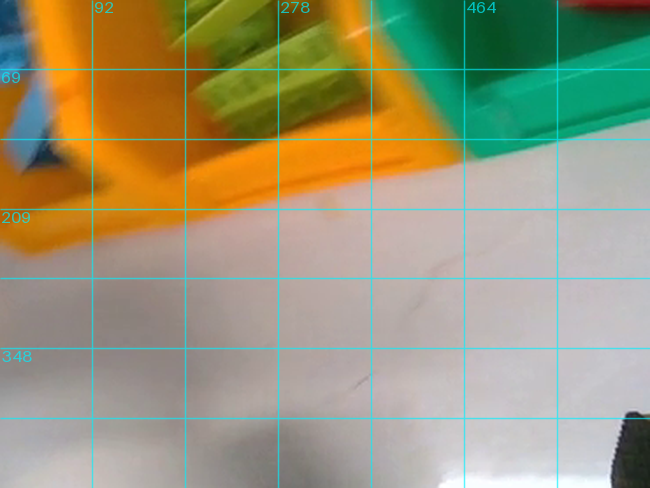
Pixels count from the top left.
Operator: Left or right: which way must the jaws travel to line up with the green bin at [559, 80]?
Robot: Right.
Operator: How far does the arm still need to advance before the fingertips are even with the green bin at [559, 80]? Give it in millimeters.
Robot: 109 millimeters.
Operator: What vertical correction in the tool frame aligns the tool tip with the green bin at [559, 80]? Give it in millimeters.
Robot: 17 millimeters up.
